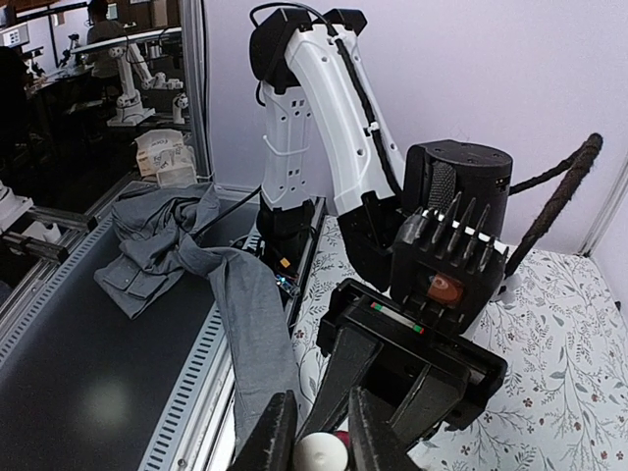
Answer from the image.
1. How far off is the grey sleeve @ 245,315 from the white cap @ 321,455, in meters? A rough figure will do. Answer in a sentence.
The estimated distance from the grey sleeve @ 245,315 to the white cap @ 321,455 is 0.41 meters.
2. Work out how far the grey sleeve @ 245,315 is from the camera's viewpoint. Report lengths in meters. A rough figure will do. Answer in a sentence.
From the lens, the grey sleeve @ 245,315 is about 0.46 meters away.
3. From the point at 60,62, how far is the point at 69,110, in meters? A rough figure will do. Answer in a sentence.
A string stretched from the point at 60,62 to the point at 69,110 would measure 0.85 meters.
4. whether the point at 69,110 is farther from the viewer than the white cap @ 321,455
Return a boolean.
True
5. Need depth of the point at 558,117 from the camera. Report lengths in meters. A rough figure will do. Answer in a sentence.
Along the camera's viewing axis, the point at 558,117 is 0.55 meters out.
